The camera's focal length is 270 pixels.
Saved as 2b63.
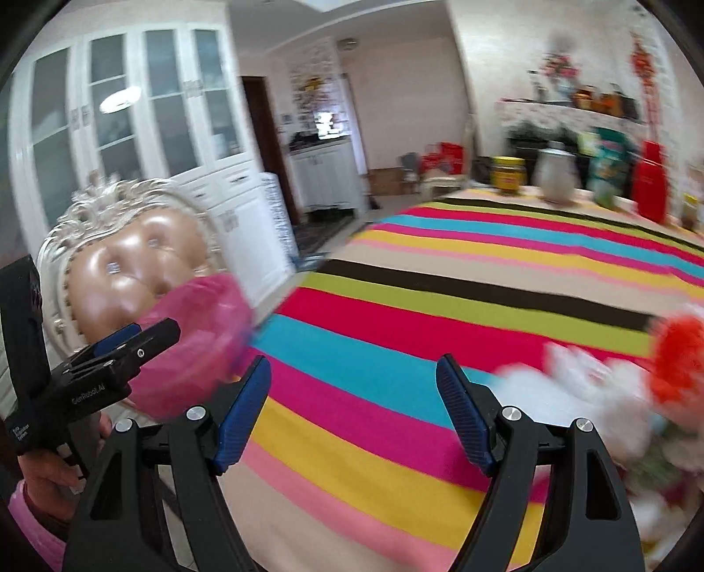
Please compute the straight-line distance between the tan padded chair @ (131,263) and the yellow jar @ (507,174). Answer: 96.5 cm.
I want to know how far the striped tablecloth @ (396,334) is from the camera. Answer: 29.0 cm.
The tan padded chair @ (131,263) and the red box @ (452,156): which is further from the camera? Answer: The red box.
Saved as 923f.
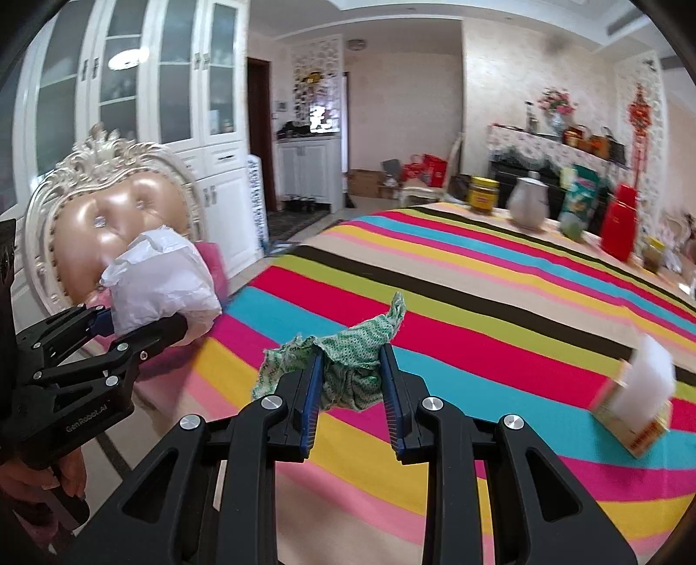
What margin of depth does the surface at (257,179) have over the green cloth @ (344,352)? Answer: 196.1 cm.
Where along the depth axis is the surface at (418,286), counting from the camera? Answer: 38.6 cm.
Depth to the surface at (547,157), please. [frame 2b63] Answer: 52.1 cm.
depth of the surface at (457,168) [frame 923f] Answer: 250.8 cm.
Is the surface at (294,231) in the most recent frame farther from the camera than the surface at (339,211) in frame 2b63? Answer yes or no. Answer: No.
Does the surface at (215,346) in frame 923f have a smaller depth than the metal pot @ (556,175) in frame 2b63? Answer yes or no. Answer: Yes.
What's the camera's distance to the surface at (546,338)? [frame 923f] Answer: 27.8 cm.
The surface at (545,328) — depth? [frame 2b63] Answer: 24.0 cm.
